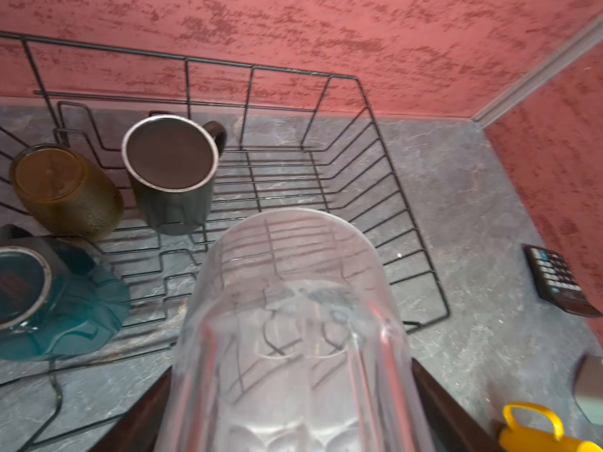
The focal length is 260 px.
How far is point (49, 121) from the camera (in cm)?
32.6
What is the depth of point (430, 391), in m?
0.077
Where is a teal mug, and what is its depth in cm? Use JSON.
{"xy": [28, 302], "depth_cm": 15.3}
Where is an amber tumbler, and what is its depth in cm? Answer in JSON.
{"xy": [67, 190], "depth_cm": 21.3}
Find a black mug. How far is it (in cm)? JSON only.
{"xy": [174, 186], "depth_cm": 22.5}
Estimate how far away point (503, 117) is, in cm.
71.4
